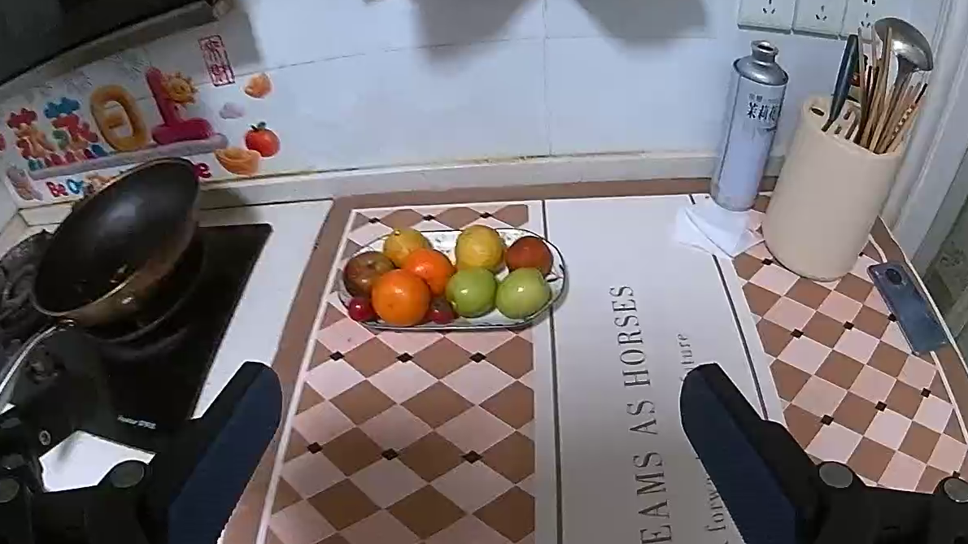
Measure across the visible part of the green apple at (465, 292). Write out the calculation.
True size ~ 5.6 cm
Edge pixels: (445, 292), (495, 292)
Size in pixels = 495 - 445 = 50 px
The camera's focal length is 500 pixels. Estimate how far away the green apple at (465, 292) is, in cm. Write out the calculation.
Depth = focal length * true size / size in pixels = 500 * 5.6 / 50 = 56.0 cm
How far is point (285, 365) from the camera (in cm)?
56.3
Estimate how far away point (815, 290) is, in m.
0.553
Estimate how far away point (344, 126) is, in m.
0.728
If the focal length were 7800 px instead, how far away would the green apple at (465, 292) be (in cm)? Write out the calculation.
Depth = focal length * true size / size in pixels = 7800 * 5.6 / 50 = 873.6 cm
